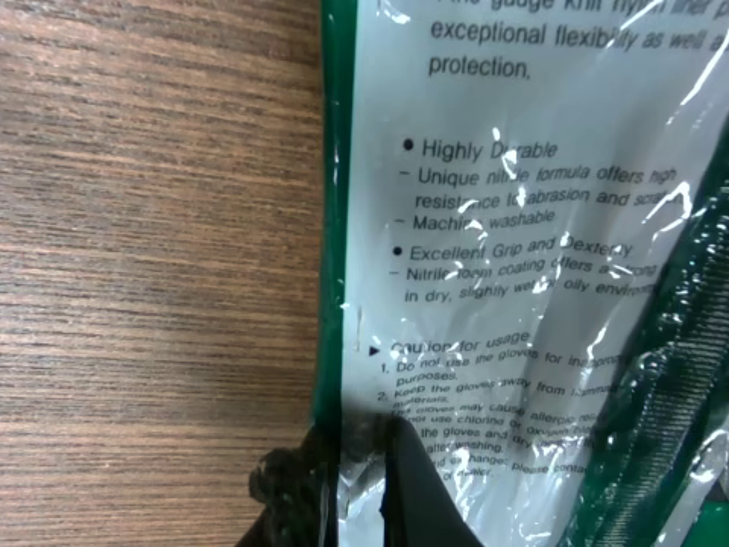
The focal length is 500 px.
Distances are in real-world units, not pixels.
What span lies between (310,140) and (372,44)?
1.7cm

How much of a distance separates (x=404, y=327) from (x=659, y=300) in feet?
0.148

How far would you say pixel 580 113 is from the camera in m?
0.072

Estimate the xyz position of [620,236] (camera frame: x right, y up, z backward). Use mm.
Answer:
(42, 6, -80)

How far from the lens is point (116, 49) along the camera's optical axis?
6.6 cm

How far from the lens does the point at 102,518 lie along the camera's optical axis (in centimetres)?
10.2

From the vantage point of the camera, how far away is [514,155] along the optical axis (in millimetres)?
73

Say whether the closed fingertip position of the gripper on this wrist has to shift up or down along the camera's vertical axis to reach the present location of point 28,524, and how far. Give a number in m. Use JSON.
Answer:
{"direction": "down", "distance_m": 0.017}

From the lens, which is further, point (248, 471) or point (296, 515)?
point (248, 471)

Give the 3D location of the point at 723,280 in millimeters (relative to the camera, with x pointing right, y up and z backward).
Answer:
(62, -1, -83)

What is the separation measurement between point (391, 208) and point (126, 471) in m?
0.074

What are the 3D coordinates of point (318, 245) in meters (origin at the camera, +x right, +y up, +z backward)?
(-0.008, 0.005, -0.082)

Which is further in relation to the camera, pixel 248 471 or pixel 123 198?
pixel 248 471

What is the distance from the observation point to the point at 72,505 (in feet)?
0.326

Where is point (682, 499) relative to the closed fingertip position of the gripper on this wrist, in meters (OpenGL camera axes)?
(0.065, -0.012, -0.003)

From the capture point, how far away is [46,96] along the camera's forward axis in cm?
6.7

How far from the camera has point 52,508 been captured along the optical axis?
0.099 metres

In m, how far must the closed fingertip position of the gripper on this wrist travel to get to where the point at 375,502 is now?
0.013

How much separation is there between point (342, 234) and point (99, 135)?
0.038m

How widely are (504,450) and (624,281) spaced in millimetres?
40

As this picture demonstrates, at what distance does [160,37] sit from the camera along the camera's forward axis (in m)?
0.067

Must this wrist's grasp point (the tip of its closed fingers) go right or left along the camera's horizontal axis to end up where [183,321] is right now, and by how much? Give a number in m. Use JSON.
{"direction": "left", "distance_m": 0.031}

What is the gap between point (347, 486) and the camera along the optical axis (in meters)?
0.097
